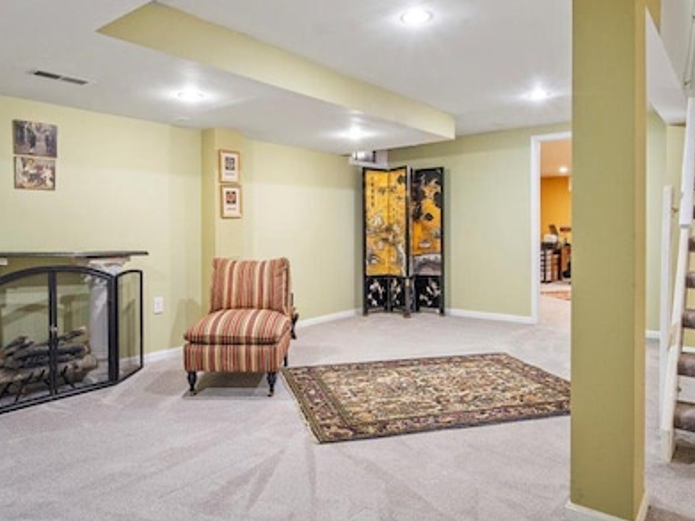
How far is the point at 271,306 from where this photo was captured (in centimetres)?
409

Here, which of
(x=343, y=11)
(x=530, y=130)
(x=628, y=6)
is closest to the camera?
(x=628, y=6)

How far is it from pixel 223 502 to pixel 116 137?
3.28 metres

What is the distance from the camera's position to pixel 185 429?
2958 mm

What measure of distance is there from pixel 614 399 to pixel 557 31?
2.24 metres

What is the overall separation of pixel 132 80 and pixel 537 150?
4.67 m

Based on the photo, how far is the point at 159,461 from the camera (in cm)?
255

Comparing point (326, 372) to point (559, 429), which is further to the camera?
point (326, 372)

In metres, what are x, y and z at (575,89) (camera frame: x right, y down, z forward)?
(0.91, -0.70, 1.99)

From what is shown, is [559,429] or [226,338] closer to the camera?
[559,429]

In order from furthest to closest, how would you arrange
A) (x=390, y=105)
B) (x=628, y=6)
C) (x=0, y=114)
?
(x=390, y=105) > (x=0, y=114) > (x=628, y=6)

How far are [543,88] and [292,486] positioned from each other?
3.74 meters

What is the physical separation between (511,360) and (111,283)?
3416 mm

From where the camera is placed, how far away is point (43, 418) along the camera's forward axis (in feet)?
10.1

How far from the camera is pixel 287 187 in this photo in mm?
5919

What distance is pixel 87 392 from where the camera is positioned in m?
3.59

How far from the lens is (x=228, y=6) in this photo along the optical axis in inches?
104

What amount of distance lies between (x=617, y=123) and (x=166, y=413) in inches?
117

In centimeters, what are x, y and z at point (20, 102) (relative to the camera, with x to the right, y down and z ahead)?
(-251, -121, 355)

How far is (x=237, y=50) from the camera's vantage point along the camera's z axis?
3045 mm

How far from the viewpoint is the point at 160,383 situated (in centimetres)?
386

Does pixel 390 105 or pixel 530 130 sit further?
pixel 530 130

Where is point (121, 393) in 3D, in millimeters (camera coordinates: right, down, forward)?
(-1656, 962, 3583)
